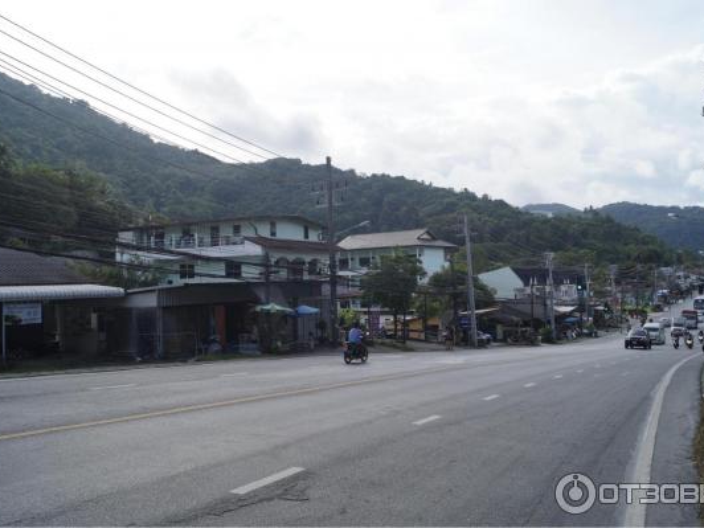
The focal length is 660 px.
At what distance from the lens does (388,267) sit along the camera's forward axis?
4877 centimetres

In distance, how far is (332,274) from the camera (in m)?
41.1

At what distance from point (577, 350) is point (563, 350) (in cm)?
108

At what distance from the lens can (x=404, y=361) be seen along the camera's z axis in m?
29.2

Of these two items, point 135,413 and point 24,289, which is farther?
point 24,289

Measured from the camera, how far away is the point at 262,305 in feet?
126

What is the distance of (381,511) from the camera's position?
20.8ft

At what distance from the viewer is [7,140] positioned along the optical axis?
1863 inches

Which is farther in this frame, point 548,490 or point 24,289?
point 24,289

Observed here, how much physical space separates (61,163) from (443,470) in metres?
49.9

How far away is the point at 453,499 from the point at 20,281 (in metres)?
28.8

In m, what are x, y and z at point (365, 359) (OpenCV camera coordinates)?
(0.60, 4.10, 28.28)

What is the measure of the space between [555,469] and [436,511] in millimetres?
2692

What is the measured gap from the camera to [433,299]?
62.9 metres

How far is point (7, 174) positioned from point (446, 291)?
34.1 metres

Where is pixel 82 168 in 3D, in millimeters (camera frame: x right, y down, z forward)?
(-20886, -7392, 51160)

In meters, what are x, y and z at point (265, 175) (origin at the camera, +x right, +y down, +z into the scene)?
(-6.65, -6.81, 50.57)

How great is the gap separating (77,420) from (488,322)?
6256cm

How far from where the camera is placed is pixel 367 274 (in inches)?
1976

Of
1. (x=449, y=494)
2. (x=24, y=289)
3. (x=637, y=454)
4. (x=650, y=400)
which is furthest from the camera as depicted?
(x=24, y=289)

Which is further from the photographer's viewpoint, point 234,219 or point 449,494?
point 234,219

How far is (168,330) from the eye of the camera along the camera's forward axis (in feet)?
109

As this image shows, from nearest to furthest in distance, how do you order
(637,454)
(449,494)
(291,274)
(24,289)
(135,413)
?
(449,494) → (637,454) → (135,413) → (24,289) → (291,274)
